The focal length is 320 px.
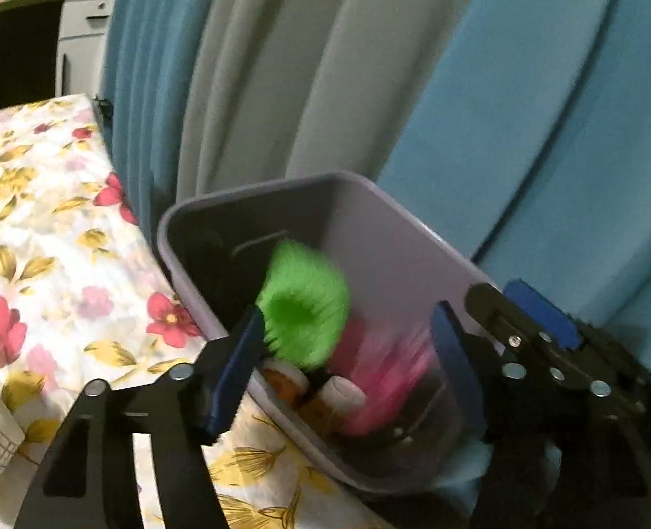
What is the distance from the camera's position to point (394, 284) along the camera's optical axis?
344 mm

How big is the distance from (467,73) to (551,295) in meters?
0.208

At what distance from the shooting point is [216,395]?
0.251ft

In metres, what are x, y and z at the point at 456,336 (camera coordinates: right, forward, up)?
(0.042, 0.094, -0.024)

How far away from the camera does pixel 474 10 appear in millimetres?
181

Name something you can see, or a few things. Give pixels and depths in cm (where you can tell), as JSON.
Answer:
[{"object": "floral sheet", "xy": [40, 222]}, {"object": "lilac bin", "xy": [393, 232], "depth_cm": 32.4}]

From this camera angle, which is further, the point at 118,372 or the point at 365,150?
the point at 365,150

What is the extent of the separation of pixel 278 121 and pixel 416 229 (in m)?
0.207

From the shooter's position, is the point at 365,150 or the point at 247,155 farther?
the point at 247,155

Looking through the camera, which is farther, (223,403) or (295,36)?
(295,36)

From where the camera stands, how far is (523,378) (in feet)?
0.230

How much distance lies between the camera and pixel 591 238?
18.9 cm

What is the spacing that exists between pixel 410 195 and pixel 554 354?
0.240 meters

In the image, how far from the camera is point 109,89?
30.17 inches

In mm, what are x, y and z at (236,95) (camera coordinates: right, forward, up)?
(-110, 330, 198)

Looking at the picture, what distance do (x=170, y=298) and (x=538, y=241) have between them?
0.299 m

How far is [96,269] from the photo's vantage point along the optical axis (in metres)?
0.190

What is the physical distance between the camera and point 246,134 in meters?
0.366
